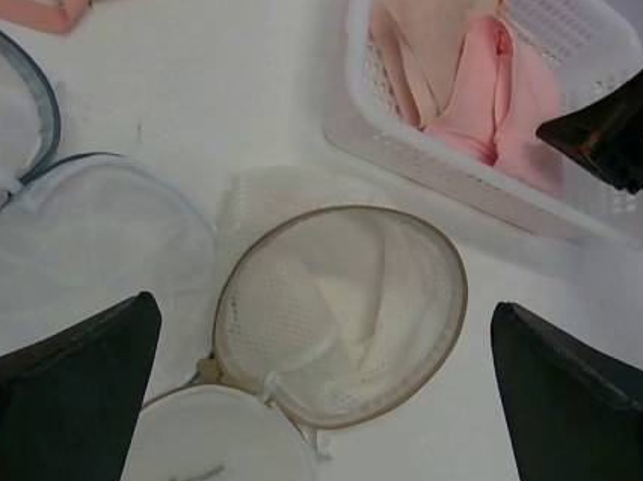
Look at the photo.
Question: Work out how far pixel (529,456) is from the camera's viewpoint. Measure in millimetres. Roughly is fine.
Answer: 119 mm

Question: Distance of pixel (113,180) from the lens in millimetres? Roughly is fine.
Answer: 375 mm

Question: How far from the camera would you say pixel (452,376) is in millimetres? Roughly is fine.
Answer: 504 mm

